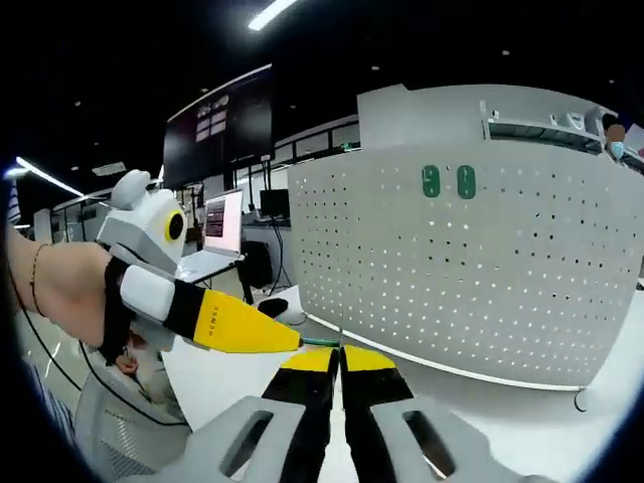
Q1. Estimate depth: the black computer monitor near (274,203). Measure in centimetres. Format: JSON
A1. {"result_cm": 281.1}

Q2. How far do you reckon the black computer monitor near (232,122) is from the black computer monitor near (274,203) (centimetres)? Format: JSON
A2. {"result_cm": 232.5}

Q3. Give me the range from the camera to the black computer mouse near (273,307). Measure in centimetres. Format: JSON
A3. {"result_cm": 55.9}

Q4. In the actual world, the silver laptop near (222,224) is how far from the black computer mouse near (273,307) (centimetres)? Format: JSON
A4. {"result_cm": 41.4}

